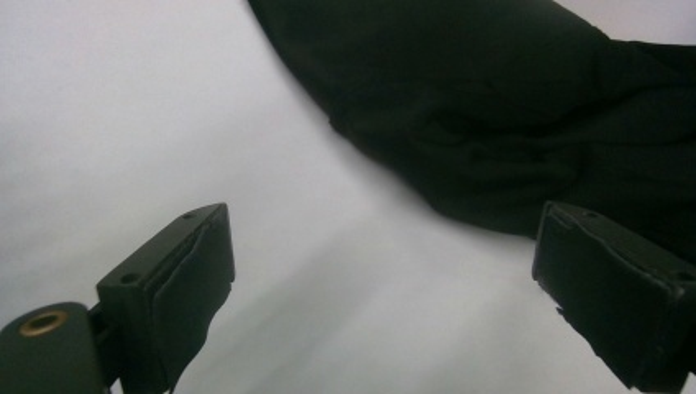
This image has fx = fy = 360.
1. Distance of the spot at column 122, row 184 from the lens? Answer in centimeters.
15.2 cm, roughly.
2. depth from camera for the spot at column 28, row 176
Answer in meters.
0.148 m from the camera.
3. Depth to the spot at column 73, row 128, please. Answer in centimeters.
I'd say 16.2 cm.
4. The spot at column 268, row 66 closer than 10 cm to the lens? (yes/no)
no
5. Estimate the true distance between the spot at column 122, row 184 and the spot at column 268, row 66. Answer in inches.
Approximately 3.9 in.
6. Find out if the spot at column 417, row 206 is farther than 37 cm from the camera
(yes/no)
no
